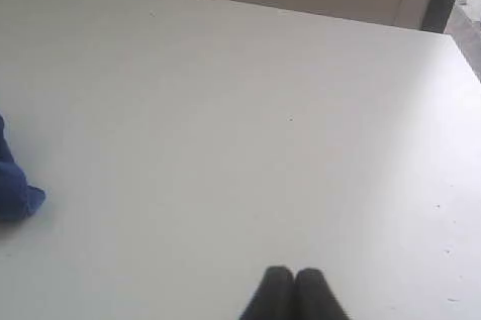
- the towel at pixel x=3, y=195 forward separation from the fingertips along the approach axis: 0.18 metres
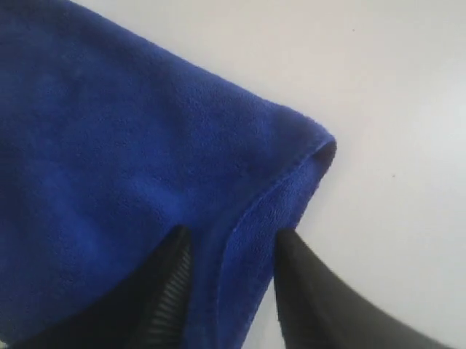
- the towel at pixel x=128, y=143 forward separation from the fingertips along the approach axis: 0.08 metres
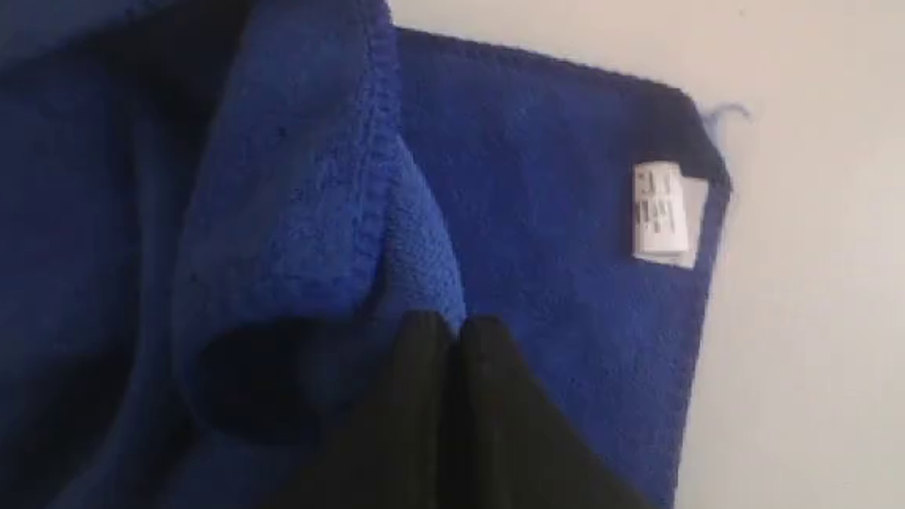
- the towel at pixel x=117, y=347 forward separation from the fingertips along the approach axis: 0.07 metres
